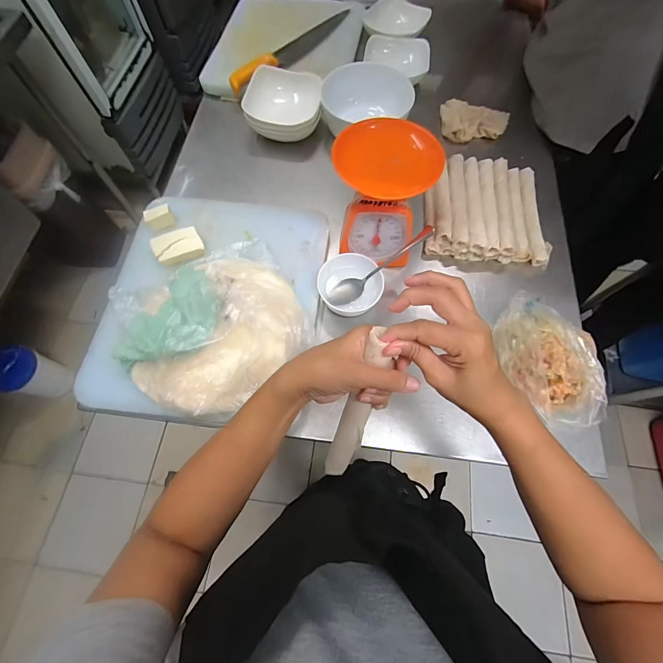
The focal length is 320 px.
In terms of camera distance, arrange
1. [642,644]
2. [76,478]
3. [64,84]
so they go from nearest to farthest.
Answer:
[642,644]
[64,84]
[76,478]

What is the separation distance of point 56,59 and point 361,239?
1.27m

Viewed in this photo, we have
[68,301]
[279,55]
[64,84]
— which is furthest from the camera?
[68,301]

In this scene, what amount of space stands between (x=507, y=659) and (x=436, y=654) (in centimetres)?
4.3

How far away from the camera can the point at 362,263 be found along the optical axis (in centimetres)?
53.5

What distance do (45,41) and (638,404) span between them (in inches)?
95.29

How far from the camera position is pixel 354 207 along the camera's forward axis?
0.50m

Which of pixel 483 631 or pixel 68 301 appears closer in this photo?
pixel 483 631

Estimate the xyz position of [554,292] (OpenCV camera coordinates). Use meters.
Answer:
(0.418, -0.074, 0.604)

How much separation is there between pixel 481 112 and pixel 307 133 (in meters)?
0.41

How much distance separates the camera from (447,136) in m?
0.70

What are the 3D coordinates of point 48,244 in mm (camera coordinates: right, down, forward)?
(-1221, -375, 1388)

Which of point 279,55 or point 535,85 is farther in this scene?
point 279,55

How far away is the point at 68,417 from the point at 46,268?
26.18 inches

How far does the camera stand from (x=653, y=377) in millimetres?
1114

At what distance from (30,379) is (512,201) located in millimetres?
1637

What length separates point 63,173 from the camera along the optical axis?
1.21m

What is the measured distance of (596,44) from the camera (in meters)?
0.56

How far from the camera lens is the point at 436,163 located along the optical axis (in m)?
0.45

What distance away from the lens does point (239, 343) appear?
48.5 centimetres

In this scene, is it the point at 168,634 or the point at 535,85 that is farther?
the point at 535,85

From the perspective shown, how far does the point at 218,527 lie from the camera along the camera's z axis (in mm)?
310

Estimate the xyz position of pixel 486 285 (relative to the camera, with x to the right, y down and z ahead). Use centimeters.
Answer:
(27.8, -8.2, 57.6)
